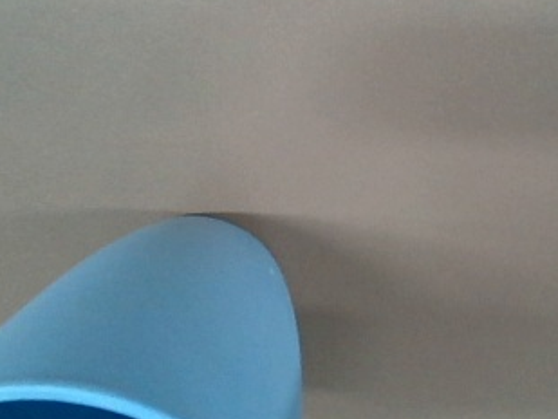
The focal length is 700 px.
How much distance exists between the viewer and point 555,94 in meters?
0.185

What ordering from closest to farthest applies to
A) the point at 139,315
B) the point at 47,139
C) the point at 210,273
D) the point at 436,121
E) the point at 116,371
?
the point at 116,371, the point at 139,315, the point at 210,273, the point at 436,121, the point at 47,139

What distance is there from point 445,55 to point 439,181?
3.6 centimetres

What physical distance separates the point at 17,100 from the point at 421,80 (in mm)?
115

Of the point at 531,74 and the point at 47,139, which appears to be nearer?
the point at 531,74

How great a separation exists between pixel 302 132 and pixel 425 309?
0.221ft

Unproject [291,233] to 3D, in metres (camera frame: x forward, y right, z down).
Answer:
(0.213, 0.004, 0.007)

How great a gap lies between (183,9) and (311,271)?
0.275 ft

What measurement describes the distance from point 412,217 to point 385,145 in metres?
0.023

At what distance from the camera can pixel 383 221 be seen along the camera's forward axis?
20.6cm

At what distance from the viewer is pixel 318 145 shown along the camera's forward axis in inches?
7.92

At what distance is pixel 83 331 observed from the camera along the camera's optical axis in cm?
13.3

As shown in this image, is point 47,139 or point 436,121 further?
point 47,139

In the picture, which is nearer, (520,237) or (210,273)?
(210,273)

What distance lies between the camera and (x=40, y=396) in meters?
0.115

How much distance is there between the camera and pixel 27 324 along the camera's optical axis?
14.3cm

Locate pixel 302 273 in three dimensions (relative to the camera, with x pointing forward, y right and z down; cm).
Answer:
(21.7, 0.8, 2.0)

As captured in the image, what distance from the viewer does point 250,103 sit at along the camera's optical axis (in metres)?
0.200

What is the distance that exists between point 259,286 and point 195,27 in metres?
0.072

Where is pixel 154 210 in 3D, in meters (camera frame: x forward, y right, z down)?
(0.217, -0.036, 0.000)

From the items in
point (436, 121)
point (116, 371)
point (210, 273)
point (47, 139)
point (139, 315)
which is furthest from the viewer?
point (47, 139)

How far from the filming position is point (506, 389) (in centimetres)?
22.1

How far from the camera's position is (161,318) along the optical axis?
0.467ft
